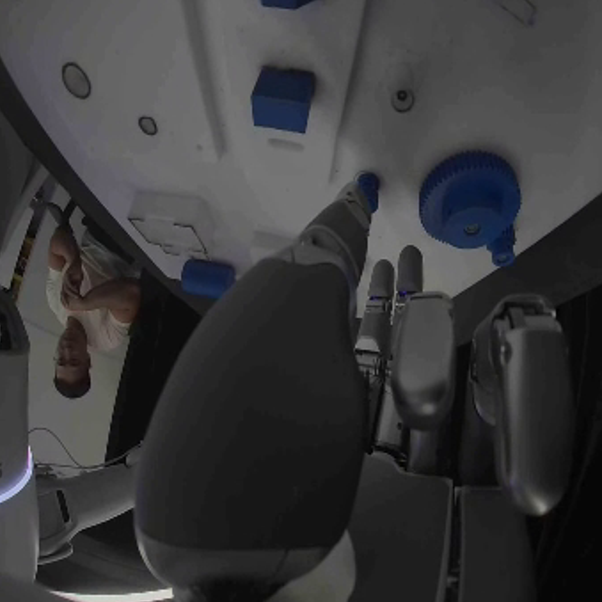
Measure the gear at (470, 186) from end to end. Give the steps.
Real size: about 4.8 cm
Edge pixels: (462, 248), (476, 149)
Size in the image = sqrt((476 - 462)^2 + (248 - 149)^2) = 100 px
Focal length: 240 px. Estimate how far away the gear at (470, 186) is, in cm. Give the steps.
Depth = focal length * real size / size in the image = 240 * 4.8 / 100 = 11.5 cm
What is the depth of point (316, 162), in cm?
12.1
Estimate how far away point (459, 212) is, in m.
0.112
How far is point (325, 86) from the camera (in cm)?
8.3
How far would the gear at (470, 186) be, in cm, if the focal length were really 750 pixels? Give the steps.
Depth = focal length * real size / size in the image = 750 * 4.8 / 100 = 36.0 cm
